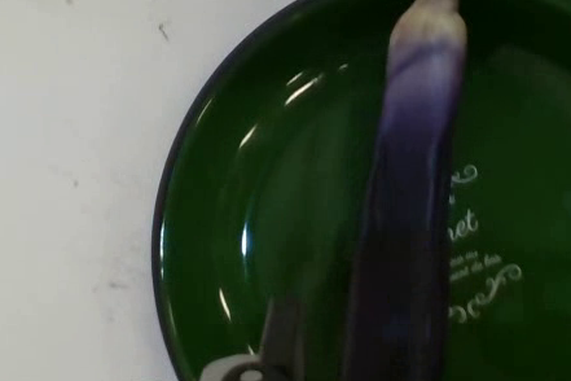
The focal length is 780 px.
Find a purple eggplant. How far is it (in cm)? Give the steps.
Pixel: (398, 302)
Edges: (366, 195), (447, 201)
Size in the image = sqrt((447 - 366)^2 + (201 - 195)^2) = 81 px
Actual size ≈ 3.1 cm
Depth = focal length * actual size / size in the image = 780 * 3.1 / 81 = 29.9 cm
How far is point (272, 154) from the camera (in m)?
0.34
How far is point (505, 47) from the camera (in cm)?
32.6
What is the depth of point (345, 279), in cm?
33.5
